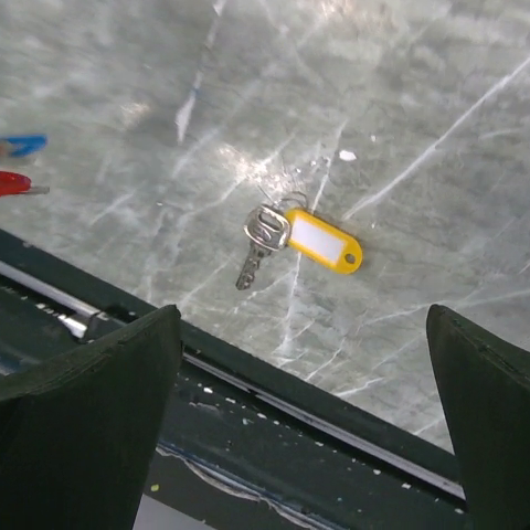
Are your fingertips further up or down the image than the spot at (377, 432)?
up
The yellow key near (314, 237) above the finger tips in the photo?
yes
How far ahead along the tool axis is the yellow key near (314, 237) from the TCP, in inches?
2.9 inches
